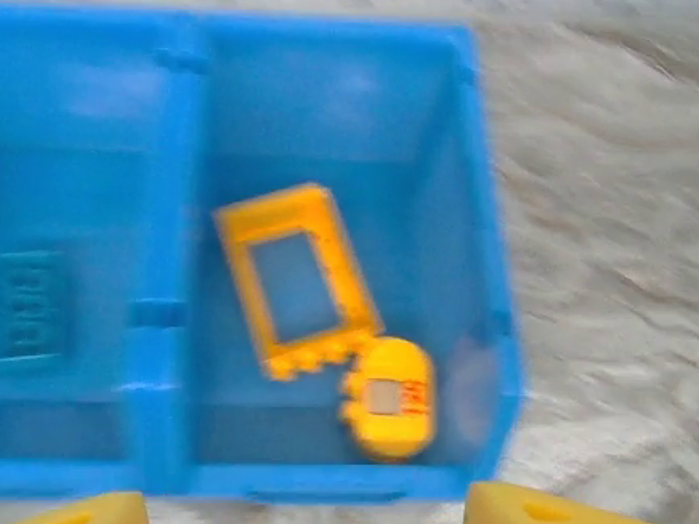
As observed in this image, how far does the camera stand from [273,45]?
0.33 m

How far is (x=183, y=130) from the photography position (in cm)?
29.1

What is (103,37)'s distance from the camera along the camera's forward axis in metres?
0.32

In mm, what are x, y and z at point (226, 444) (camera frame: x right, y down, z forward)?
(-68, 101, 338)

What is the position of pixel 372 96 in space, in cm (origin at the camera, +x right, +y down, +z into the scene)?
(1.3, -9.6, 36.8)

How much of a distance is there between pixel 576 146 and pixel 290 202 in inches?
8.73

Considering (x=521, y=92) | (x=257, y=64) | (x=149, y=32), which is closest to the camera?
(x=149, y=32)

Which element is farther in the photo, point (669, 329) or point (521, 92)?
point (521, 92)

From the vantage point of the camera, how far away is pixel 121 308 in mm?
362

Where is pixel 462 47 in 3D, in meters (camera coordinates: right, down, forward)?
(0.059, -0.112, 0.336)

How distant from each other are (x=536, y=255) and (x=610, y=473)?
0.458 ft

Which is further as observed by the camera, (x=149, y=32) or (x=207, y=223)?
(x=207, y=223)

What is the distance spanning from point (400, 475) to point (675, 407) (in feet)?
0.65

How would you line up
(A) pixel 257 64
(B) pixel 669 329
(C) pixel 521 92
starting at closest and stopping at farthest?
(A) pixel 257 64, (B) pixel 669 329, (C) pixel 521 92

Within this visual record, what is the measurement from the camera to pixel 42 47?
325mm

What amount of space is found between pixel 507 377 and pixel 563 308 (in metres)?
0.16

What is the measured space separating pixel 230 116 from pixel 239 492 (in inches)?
8.53

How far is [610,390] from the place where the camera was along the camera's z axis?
1.268 ft

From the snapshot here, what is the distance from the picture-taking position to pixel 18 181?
38.7cm

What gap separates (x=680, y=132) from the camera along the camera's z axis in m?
0.49

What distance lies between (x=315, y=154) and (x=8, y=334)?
0.703 ft

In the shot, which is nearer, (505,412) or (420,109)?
(505,412)

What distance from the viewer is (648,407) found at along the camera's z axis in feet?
1.26
